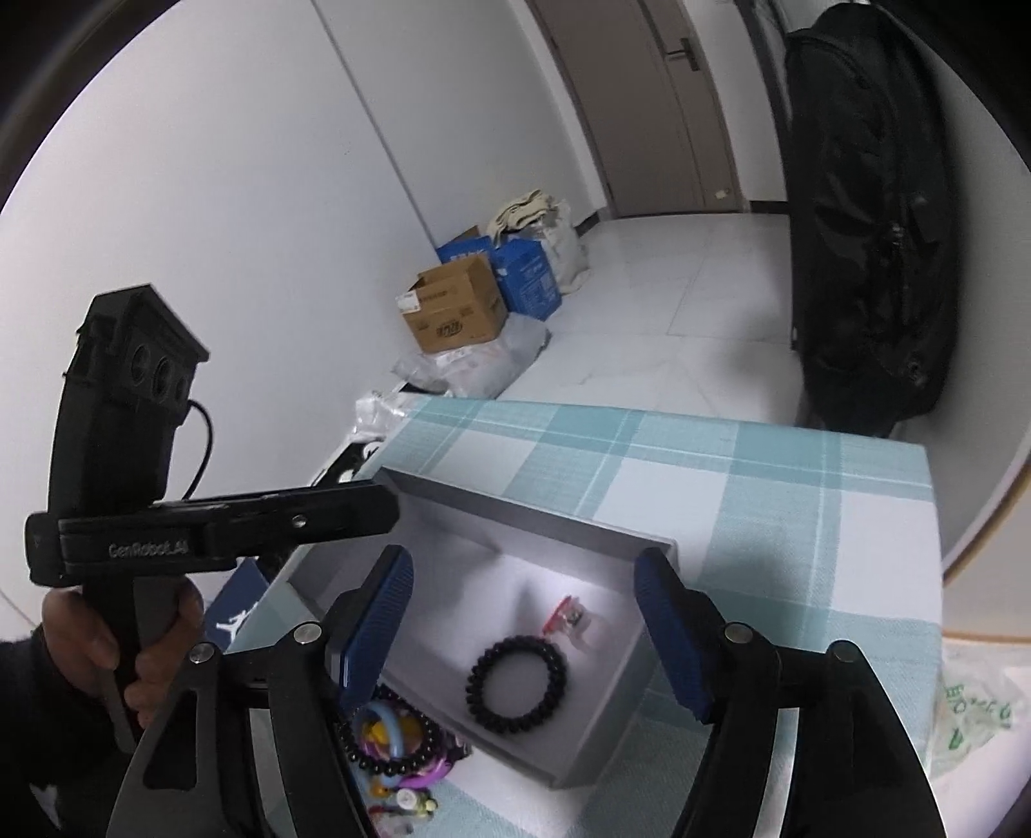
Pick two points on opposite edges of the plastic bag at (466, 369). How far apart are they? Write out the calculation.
Real size ≈ 42.0 cm
Endpoints: (421, 388), (548, 337)
Size in the image = √((548 − 421)² + (388 − 337)²) = 137 px
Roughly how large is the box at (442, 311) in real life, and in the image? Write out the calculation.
Real size ≈ 29.2 cm
Endpoints: (408, 324), (499, 290)
Size in the image = √((499 − 408)² + (324 − 290)²) = 97 px
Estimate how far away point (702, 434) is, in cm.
24.6
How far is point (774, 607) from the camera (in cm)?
15.1
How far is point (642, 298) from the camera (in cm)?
129.2
